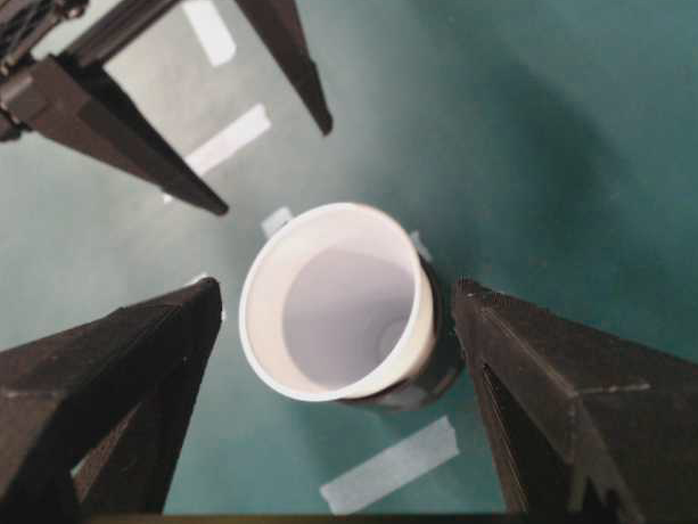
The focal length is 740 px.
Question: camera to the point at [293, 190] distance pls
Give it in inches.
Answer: approximately 16.2 inches

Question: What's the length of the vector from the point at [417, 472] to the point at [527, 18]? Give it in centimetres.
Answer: approximately 23.9 centimetres

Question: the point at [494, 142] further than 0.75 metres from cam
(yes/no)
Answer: no

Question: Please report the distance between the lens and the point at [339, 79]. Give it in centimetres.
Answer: approximately 42.2 centimetres

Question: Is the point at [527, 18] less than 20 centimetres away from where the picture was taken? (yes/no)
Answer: no

